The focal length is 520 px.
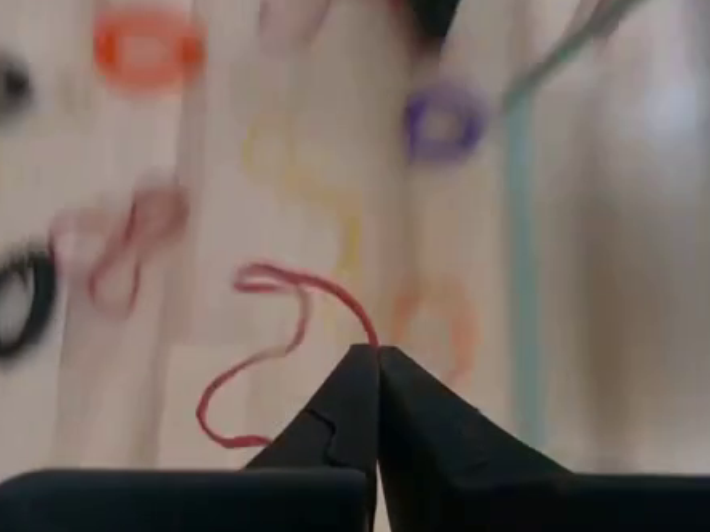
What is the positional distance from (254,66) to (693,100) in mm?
314

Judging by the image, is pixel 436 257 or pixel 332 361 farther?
pixel 436 257

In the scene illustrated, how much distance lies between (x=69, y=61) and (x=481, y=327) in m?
0.276

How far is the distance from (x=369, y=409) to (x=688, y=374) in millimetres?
339

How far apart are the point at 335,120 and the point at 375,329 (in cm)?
12.6

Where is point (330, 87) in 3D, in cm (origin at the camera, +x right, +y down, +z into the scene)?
(-1.5, -10.8, 31.6)

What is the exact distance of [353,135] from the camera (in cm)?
31.3

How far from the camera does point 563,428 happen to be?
1.010 ft

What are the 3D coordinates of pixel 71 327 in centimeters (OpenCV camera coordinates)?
(-14.3, 3.1, 25.3)

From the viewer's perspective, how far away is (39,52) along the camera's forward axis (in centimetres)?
27.7

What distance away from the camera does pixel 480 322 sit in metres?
0.309

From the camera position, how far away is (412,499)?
73mm

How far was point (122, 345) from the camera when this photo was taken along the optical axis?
25.8 centimetres

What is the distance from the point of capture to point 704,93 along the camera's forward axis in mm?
390

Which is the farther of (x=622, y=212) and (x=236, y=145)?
(x=622, y=212)

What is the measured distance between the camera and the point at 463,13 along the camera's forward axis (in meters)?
0.351

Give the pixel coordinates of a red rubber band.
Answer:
(303, 319)

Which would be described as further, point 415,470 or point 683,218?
point 683,218
